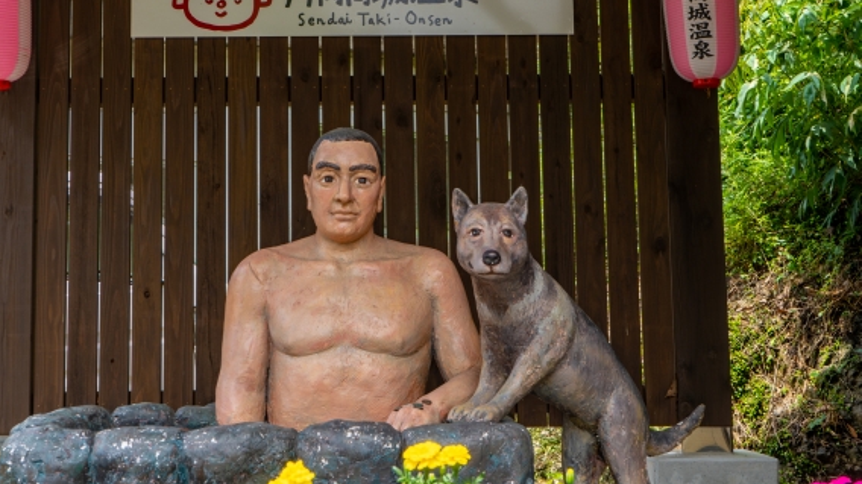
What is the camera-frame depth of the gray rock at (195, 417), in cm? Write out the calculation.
Edges: (174, 419), (215, 414)
Physical size parallel to the image plane: about 17.8 cm
Size in pixels = sqrt((215 - 174)^2 + (419 - 414)^2) = 41 px
Focal length: about 1010 px
Distance = focal length * physical size / size in pixels = 1010 * 17.8 / 41 = 438.5 cm
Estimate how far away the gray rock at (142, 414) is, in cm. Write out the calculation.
Edges: (111, 415), (174, 413)
Physical size parallel to the image plane: about 26.2 cm
Size in pixels = sqrt((174 - 111)^2 + (415 - 413)^2) = 63 px
Distance = focal length * physical size / size in pixels = 1010 * 26.2 / 63 = 420.0 cm
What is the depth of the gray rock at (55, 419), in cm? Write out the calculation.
Edges: (13, 426), (111, 423)
Physical size parallel to the image plane: about 37.7 cm
Size in pixels = sqrt((111 - 13)^2 + (426 - 423)^2) = 98 px
Distance = focal length * physical size / size in pixels = 1010 * 37.7 / 98 = 388.5 cm
